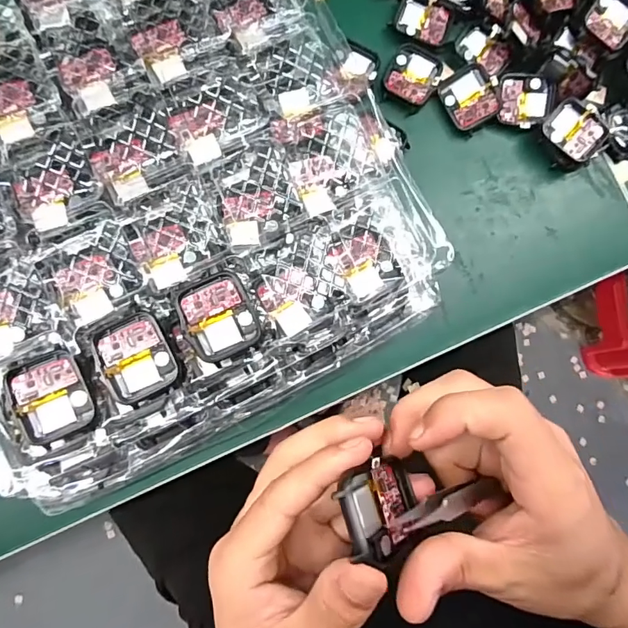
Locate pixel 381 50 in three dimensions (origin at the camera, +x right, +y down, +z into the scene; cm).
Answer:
(5.1, -19.8, 34.6)

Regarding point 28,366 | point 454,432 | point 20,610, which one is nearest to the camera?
point 454,432

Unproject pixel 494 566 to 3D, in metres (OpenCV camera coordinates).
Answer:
(0.074, 0.104, 0.189)

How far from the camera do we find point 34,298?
24.4 centimetres

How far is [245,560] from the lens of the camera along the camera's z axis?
195 millimetres

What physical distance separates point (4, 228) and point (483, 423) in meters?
0.254

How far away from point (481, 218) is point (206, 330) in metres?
0.224

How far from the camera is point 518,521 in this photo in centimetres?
18.9

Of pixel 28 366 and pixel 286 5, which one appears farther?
pixel 286 5

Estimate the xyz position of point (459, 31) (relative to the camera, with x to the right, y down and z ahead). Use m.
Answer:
(0.111, -0.215, 0.351)

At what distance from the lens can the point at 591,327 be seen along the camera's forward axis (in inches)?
43.51

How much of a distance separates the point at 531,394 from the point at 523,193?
2.794 feet

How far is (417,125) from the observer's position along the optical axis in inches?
13.64

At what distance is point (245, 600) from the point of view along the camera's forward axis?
19.4 centimetres

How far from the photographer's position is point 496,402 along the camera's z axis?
6.87 inches

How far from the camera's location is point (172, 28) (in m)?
0.263

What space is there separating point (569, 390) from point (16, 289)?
1144mm

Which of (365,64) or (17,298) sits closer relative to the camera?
(17,298)

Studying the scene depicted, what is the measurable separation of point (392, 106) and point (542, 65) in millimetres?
114

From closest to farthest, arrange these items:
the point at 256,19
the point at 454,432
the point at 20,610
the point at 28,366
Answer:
the point at 454,432 < the point at 28,366 < the point at 256,19 < the point at 20,610

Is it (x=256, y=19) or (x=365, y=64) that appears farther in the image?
(x=365, y=64)

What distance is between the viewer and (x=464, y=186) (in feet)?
1.134

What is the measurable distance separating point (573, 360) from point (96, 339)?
1.127 meters
